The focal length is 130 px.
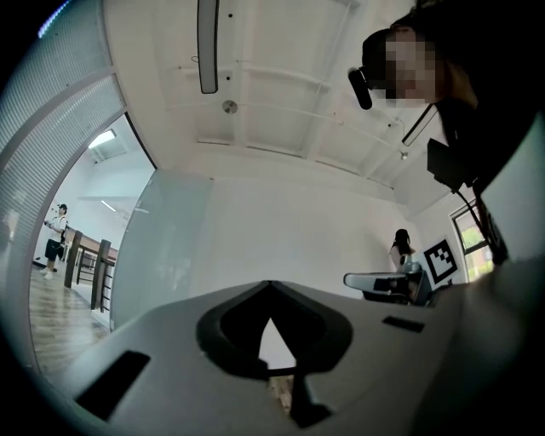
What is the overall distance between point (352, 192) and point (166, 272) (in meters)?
2.911

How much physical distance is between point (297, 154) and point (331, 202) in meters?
1.459

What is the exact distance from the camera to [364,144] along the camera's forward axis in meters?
2.267

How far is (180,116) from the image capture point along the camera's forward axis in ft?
5.203

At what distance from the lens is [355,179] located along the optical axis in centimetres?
268.0

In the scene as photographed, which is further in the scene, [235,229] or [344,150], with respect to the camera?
[344,150]

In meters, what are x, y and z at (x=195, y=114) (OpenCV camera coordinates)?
(-1.522, -2.066, 1.941)

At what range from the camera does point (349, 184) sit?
2552mm

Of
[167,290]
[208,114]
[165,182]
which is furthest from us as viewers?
[208,114]

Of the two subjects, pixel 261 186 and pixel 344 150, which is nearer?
pixel 261 186

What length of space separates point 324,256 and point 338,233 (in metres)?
0.423

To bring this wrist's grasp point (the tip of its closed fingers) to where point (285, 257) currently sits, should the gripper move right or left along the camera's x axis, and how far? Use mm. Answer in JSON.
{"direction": "right", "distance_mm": 157}

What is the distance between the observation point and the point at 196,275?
1.119 meters

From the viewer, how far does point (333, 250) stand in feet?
5.036

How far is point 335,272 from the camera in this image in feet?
4.621

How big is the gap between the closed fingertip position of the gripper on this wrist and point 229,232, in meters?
1.395

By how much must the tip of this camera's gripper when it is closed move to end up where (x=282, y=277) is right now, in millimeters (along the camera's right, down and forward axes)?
(112, 596, 1192)

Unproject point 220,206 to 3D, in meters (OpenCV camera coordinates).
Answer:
(-0.630, -0.130, 1.517)

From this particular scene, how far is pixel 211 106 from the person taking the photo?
184.9 cm

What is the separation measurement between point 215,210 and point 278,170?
1.475m

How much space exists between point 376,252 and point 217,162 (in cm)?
318.0

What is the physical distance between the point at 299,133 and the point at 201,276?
2906 mm

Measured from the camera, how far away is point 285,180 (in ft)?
7.560

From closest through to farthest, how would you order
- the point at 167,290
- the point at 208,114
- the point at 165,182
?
the point at 167,290 → the point at 165,182 → the point at 208,114

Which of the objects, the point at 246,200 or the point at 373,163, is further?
the point at 373,163

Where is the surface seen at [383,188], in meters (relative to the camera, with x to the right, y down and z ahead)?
(3.062, -0.775, 2.790)

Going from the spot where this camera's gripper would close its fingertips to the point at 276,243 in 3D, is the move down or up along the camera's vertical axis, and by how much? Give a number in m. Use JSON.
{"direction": "down", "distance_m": 0.251}
